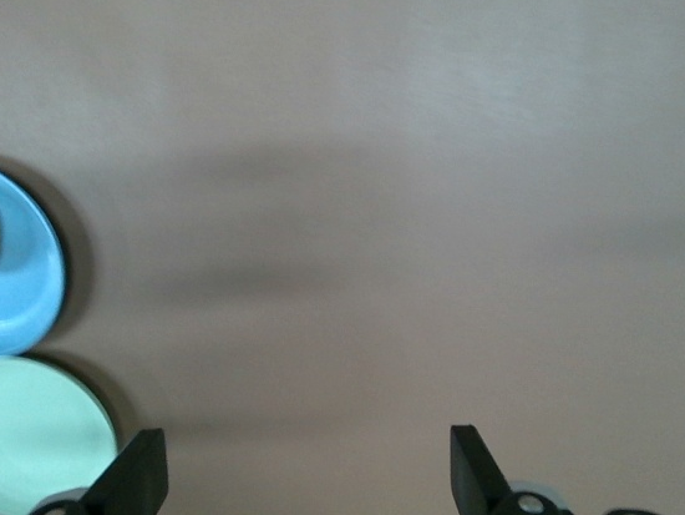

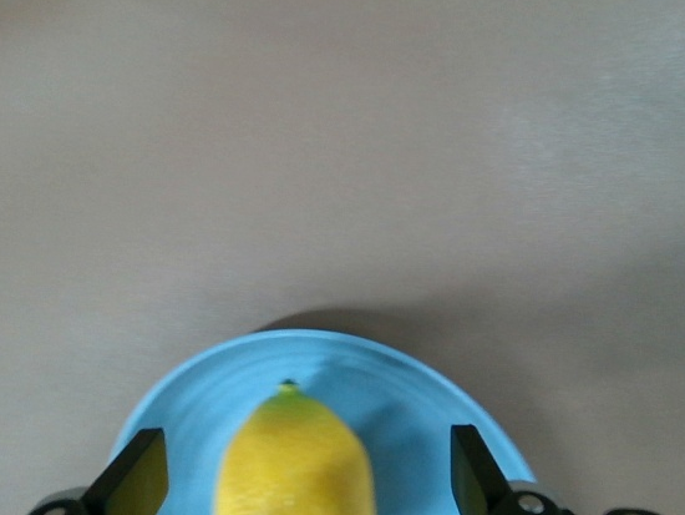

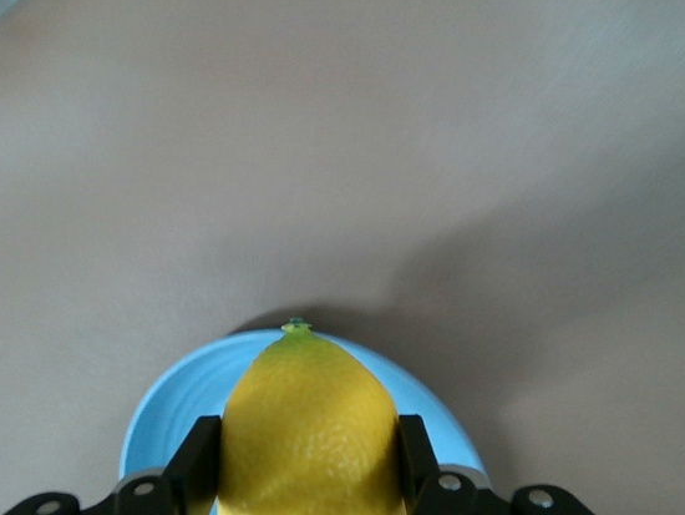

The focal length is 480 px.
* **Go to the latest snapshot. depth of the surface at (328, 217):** 23.7 centimeters.
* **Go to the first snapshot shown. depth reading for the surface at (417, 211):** 42.4 centimeters.
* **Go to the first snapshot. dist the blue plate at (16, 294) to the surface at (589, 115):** 53.8 centimeters.
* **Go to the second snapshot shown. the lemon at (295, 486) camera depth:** 15.6 centimeters.
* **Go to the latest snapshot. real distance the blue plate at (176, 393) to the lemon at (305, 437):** 14.3 centimeters.
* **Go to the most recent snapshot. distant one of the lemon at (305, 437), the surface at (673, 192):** The surface at (673, 192).
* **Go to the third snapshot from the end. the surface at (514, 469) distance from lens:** 48.5 centimeters.
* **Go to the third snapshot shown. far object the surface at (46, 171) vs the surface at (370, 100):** The surface at (46, 171).
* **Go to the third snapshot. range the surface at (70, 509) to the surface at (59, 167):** 21.2 centimeters.
